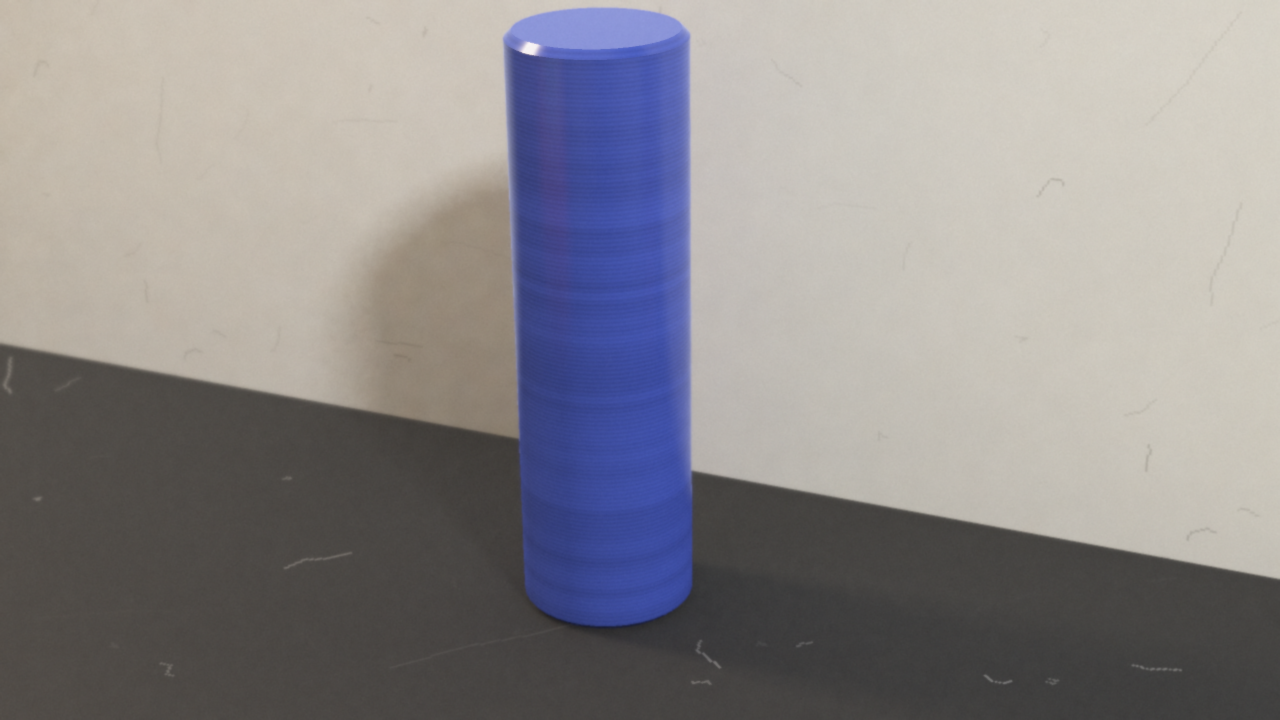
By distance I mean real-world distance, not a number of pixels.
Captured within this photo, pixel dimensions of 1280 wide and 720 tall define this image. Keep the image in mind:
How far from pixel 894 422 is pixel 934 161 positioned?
0.148 feet

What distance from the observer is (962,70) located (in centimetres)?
29.5

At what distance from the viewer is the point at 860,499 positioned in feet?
1.081

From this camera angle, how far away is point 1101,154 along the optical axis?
11.44 inches

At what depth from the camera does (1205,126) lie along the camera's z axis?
283 millimetres

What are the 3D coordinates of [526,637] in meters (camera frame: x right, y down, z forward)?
(-0.017, 0.041, 0.291)

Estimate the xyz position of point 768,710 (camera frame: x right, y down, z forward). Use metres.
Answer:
(0.018, 0.049, 0.273)

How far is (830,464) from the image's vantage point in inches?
12.96

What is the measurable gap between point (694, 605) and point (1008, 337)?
0.212ft

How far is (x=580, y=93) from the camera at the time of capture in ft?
0.851

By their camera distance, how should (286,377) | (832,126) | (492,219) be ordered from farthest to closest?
1. (286,377)
2. (492,219)
3. (832,126)

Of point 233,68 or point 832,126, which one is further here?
point 233,68

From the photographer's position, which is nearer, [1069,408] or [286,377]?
[1069,408]

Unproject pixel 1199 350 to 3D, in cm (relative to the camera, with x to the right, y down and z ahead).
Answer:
(8.4, -0.1, 29.6)

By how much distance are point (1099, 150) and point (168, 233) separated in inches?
6.87

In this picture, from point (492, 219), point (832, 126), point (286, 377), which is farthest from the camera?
point (286, 377)

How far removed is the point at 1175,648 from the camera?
0.939ft

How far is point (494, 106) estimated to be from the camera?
33.0 centimetres

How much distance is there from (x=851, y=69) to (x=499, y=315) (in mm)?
81

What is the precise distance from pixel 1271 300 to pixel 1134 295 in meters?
0.020

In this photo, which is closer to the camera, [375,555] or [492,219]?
[375,555]

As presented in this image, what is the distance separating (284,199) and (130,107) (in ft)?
0.114

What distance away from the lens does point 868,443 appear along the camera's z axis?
325 mm
